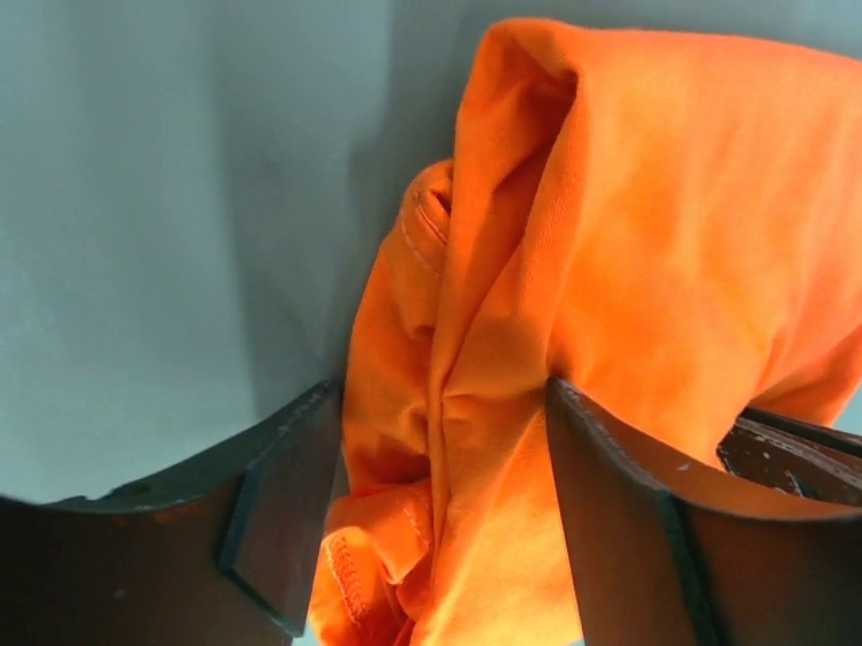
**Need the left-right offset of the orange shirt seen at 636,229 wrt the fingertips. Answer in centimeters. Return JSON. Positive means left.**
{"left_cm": -4.8}

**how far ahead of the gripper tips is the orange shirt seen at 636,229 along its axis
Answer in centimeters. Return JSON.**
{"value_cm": 2.0}

